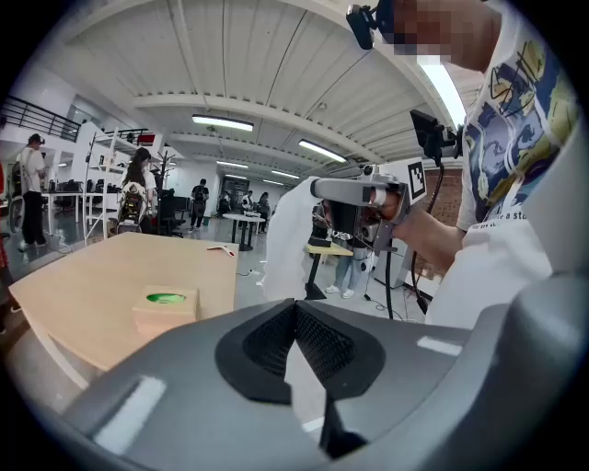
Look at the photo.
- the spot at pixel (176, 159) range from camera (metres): 3.97
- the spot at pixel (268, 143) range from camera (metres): 3.45
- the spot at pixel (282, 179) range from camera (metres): 4.74
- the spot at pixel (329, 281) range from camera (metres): 2.23
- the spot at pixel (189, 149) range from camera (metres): 3.70
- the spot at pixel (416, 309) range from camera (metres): 1.58
